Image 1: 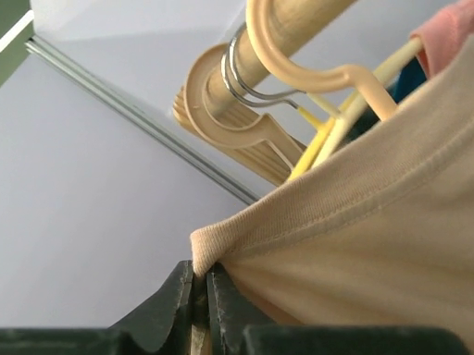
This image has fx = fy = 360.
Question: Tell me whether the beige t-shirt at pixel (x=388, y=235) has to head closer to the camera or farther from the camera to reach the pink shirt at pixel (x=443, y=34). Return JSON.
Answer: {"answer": "farther"}

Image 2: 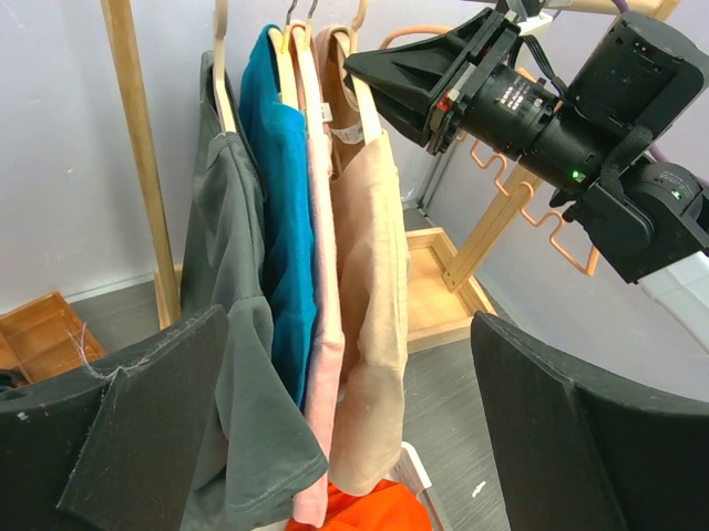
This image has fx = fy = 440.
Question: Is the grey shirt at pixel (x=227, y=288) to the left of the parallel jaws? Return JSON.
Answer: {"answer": true}

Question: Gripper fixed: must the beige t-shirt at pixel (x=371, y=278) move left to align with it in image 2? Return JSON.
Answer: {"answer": true}

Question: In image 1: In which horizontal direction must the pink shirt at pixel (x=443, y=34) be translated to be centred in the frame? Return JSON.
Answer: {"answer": "left"}

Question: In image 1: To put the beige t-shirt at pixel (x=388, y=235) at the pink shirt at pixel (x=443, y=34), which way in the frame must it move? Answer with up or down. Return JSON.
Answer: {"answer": "up"}

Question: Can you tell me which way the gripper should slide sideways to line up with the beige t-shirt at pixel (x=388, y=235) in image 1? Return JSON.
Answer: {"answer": "right"}

